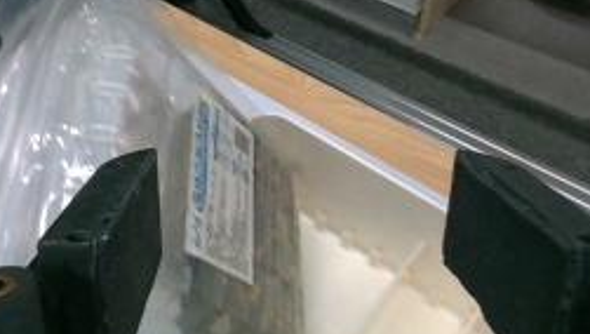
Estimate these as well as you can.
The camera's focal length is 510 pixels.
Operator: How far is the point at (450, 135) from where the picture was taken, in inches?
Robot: About 52.1 inches from the camera.
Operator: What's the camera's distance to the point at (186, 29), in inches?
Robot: 24.5 inches or so.
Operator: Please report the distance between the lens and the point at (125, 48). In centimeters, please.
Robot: Its depth is about 23.7 centimeters.
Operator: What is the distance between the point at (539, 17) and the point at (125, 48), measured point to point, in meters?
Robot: Around 1.709 meters.
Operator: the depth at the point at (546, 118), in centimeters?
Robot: It's about 137.3 centimeters away.
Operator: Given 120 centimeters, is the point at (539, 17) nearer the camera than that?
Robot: No.
